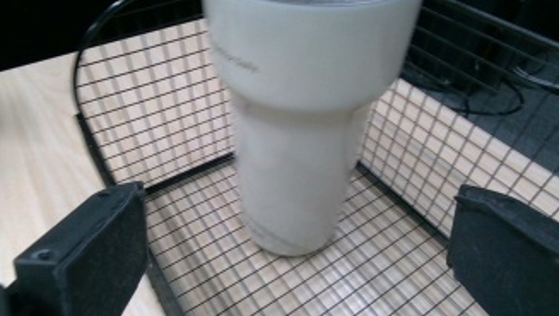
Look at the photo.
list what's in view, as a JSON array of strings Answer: ["white tumbler", "black wire basket", "light wood-grain table", "black gripper fingers", "dark cables"]
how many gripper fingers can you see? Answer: Two gripper fingers are visible.
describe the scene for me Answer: A whitish tumbler is standing upright in a black wire mesh basket on a light wood-grain surface. Black gripper fingers show at the left and right edges, and the background is dark with some cables at the upper right.
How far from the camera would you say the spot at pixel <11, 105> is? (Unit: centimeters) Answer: 40.2 cm
